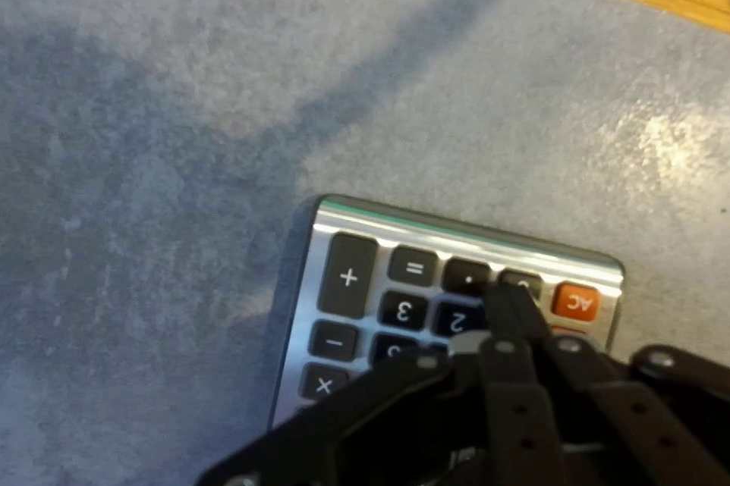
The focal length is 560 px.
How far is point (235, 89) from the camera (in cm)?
17.4
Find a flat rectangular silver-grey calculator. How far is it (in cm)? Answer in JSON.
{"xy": [431, 296], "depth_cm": 17.5}
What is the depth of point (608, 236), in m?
0.188
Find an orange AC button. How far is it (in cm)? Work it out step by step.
Location: (575, 302)
Edges: (553, 297), (600, 306)
Size in the image = √((600 - 553)² + (306 - 297)²) = 48 px
Real size ≈ 1.6 cm
Distance = focal length × real size / size in the image = 560 × 1.6 / 48 = 18.7 cm
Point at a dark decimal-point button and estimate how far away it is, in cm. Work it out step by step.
Location: (467, 277)
Edges: (444, 273), (487, 281)
Size in the image = √((487 - 444)² + (281 - 273)²) = 44 px
Real size ≈ 1.4 cm
Distance = focal length × real size / size in the image = 560 × 1.4 / 44 = 17.8 cm
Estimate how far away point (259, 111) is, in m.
0.175
